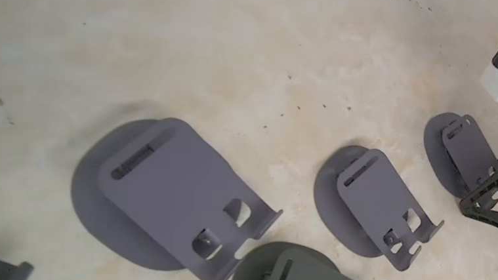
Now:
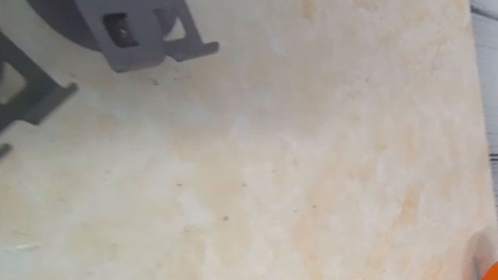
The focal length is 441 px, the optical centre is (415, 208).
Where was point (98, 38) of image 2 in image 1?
[381, 249]
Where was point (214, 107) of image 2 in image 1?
[441, 256]
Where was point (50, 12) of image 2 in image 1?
[354, 246]
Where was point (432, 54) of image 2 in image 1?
out of view
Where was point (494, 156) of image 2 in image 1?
out of view
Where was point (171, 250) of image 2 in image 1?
out of view
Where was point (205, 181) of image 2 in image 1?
out of view
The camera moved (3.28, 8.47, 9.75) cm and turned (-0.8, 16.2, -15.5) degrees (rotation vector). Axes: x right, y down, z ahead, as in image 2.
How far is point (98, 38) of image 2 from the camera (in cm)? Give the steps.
Same point in image 1: (381, 249)
Lens distortion: small, but non-square pixels can throw off triangulation
Depth ≈ 21.3 cm
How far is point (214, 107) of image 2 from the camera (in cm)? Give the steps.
Same point in image 1: (441, 256)
Lens distortion: small, but non-square pixels can throw off triangulation
Depth ≈ 28.2 cm
